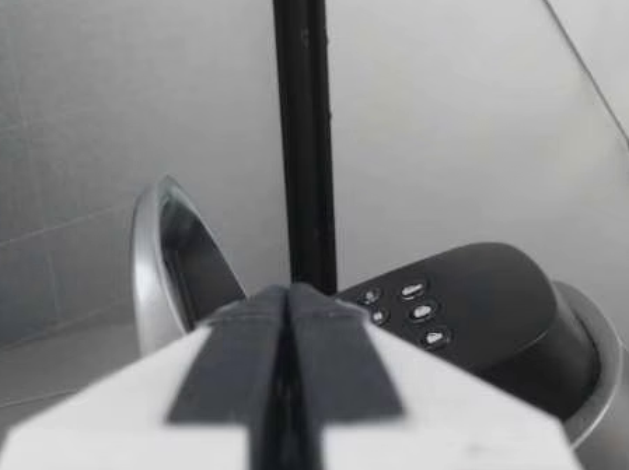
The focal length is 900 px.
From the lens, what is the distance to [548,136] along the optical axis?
1.979 feet

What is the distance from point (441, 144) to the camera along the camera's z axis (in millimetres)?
536

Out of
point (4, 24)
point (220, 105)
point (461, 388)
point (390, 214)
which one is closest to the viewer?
point (461, 388)

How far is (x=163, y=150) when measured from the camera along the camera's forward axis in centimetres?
41.9

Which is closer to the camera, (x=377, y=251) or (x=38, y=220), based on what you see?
(x=38, y=220)

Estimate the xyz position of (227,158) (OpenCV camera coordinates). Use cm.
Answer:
(-4.3, -3.8, 44.4)

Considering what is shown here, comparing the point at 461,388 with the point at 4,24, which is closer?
the point at 461,388

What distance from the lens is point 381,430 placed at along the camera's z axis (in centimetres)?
6.7

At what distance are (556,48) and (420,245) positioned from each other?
15.8 centimetres

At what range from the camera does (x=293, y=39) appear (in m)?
0.437

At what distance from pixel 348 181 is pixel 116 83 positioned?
150mm

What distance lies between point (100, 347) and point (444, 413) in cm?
32.6

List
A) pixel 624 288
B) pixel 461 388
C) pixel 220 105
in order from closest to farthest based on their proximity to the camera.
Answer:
pixel 461 388, pixel 220 105, pixel 624 288

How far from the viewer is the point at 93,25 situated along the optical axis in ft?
1.241

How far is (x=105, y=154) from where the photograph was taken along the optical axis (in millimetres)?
400

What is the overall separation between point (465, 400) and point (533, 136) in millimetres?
540

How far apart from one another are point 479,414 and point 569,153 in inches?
22.88

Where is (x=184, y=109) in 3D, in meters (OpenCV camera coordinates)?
(-0.061, -0.059, 0.420)

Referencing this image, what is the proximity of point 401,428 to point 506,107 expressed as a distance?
51.9 cm

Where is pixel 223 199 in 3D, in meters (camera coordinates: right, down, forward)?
(-0.046, -0.018, 0.451)

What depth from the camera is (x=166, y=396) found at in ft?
0.247

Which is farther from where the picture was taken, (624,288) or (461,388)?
(624,288)

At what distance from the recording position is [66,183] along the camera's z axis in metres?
0.392
